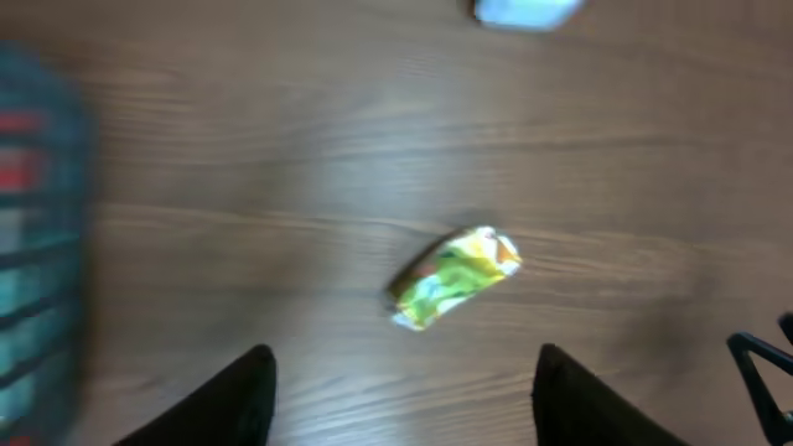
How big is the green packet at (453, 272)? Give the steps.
True span ≈ 13.0 cm
Edges: (395, 308), (508, 238)
Span in the image = √((508 - 395)² + (308 - 238)²) = 133 px
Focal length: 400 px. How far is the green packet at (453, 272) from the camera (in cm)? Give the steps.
Distance = focal length · true span / span in the image = 400 · 13.0 / 133 = 39.1 cm
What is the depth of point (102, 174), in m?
0.362
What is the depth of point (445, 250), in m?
0.392
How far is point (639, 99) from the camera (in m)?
0.461
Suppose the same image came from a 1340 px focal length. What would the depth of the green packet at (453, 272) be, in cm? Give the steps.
Distance = focal length · true span / span in the image = 1340 · 13.0 / 133 = 131.0 cm
